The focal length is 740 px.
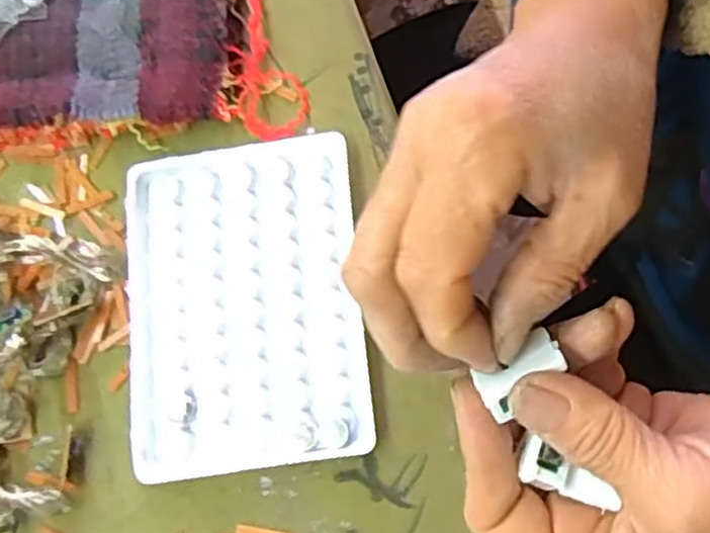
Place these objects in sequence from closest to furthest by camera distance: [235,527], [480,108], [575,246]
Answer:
[480,108] → [575,246] → [235,527]

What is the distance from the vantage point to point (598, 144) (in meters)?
0.196

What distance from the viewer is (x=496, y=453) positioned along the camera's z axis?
0.217 meters

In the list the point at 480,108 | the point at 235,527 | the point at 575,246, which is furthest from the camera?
the point at 235,527

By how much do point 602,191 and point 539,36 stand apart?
5.2 centimetres

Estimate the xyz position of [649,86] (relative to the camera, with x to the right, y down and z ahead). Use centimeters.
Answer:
(9.0, -5.5, 21.0)

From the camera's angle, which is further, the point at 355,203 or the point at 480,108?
the point at 355,203

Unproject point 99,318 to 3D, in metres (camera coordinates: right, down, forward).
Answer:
(-0.103, 0.020, 0.329)

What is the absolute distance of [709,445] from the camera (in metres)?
0.194

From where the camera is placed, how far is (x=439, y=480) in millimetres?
282

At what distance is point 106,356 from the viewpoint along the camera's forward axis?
32.5 centimetres

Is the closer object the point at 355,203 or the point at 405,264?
the point at 405,264

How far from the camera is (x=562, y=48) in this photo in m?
0.206

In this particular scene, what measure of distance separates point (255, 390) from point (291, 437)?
24mm

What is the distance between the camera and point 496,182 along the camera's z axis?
18.3 cm

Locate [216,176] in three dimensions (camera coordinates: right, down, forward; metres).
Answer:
(-0.056, -0.039, 0.326)

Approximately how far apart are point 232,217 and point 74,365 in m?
0.088

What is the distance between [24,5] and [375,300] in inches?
9.64

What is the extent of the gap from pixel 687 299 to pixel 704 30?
168 millimetres

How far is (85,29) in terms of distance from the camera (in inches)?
13.38

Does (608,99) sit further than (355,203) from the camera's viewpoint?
No

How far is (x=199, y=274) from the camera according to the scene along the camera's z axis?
12.50 inches

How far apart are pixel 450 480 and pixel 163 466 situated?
0.361ft
